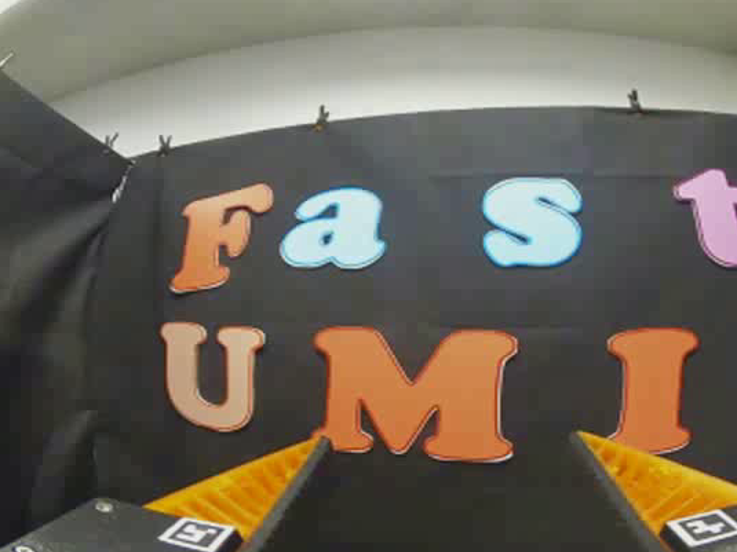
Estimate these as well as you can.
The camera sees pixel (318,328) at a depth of 84.3 centimeters.
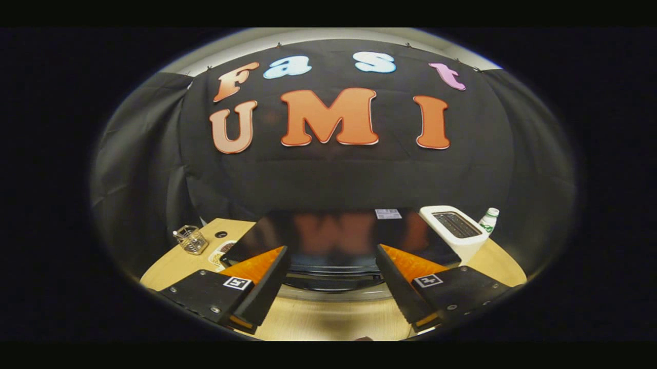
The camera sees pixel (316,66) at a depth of 47.1 centimeters.
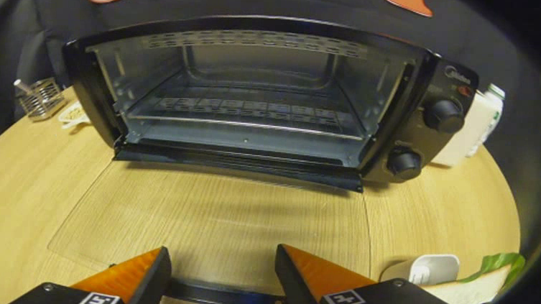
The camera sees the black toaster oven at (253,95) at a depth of 36.1 centimeters.
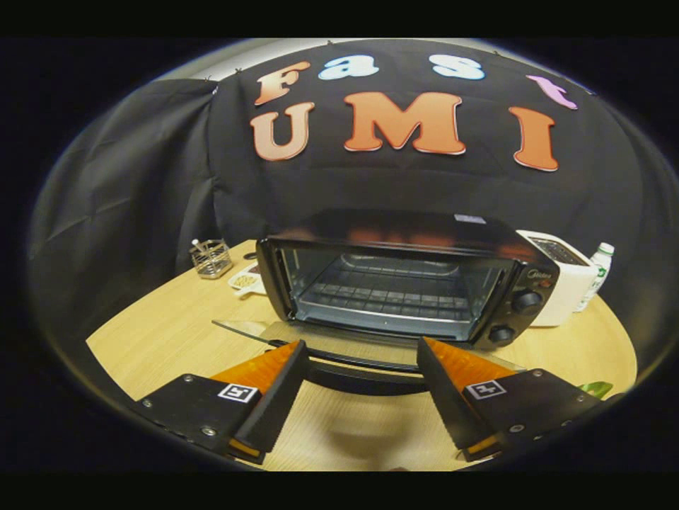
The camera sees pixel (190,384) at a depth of 7.1 centimeters.
